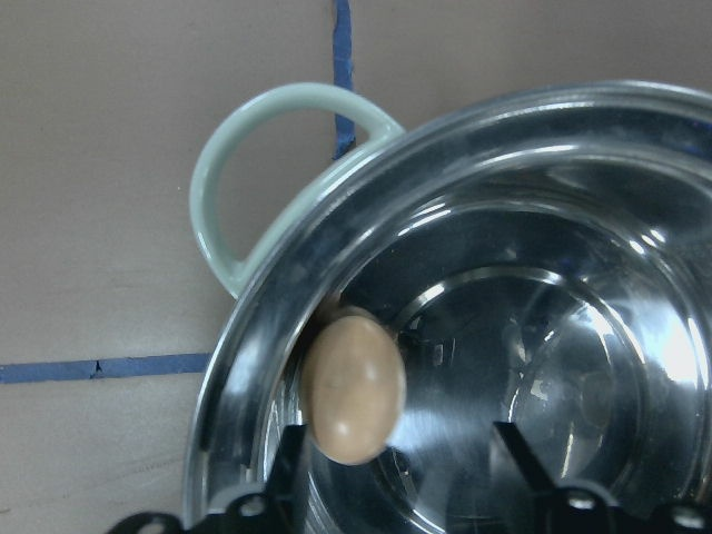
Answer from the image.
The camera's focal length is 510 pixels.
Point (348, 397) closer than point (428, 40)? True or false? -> True.
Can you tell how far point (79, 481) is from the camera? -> About 0.283 m.
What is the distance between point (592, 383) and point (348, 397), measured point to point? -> About 0.129 m.
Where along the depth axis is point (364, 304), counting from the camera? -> About 0.236 m.
